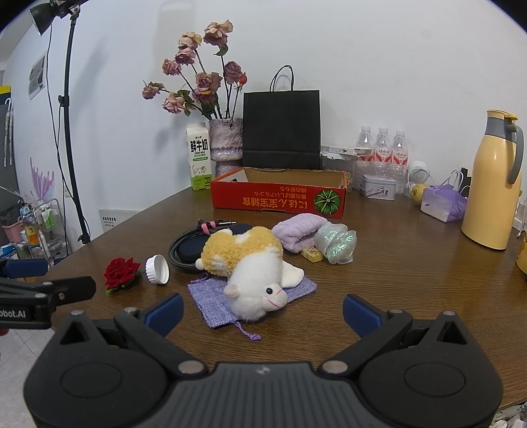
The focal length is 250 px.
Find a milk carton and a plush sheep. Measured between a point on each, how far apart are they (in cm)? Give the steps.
Milk carton: at (198, 156), depth ≈ 76.1 cm
Plush sheep: at (253, 271), depth ≈ 24.9 cm
Offset in the image plane ≈ 36.7 cm
Depth offset = 76.1 − 24.9 = 51.2 cm
Total distance = √(offset in the image plane² + depth offset²) = √(36.7² + 51.2²) = 63.0 cm
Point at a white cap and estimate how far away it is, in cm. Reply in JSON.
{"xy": [157, 268], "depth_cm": 31.4}
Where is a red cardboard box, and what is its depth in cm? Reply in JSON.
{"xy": [280, 199], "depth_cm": 54.8}
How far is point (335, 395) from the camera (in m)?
0.04
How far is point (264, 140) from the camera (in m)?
0.73
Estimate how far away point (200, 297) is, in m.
0.28
